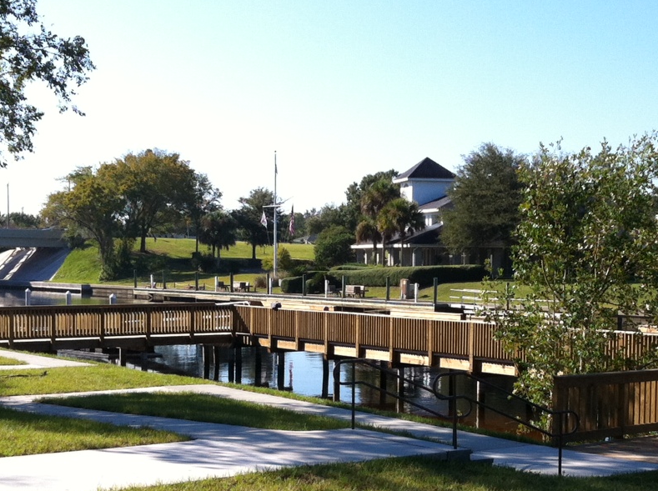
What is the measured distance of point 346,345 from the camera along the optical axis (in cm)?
2833

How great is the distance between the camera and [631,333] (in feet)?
60.1

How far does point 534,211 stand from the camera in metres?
17.2

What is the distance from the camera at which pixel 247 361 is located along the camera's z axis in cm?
4141

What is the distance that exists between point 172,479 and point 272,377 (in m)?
25.8

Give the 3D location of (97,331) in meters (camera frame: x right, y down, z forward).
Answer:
(-6.63, 2.49, 29.49)

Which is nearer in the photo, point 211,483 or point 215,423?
point 211,483

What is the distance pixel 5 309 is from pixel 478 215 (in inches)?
1974

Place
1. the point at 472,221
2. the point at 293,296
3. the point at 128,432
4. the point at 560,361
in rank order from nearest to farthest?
the point at 128,432 < the point at 560,361 < the point at 293,296 < the point at 472,221

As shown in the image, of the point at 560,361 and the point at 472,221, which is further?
the point at 472,221

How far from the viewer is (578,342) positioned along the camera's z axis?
53.4 ft

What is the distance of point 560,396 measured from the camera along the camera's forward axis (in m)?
12.2

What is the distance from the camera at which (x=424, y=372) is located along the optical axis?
113 feet

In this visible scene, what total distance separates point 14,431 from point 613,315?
10071mm

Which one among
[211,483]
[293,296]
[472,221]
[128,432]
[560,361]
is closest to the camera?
[211,483]

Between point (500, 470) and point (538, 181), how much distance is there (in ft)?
26.4

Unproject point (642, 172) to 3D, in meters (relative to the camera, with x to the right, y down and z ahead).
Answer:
(5.31, -1.24, 16.81)

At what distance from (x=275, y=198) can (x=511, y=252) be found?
2385 inches

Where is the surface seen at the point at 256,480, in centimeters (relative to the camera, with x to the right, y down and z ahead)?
(-64, 207, 884)

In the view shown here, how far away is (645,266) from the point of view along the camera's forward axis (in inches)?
657

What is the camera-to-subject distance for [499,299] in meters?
17.8

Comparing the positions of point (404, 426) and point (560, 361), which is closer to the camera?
point (404, 426)

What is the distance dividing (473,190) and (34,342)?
166ft
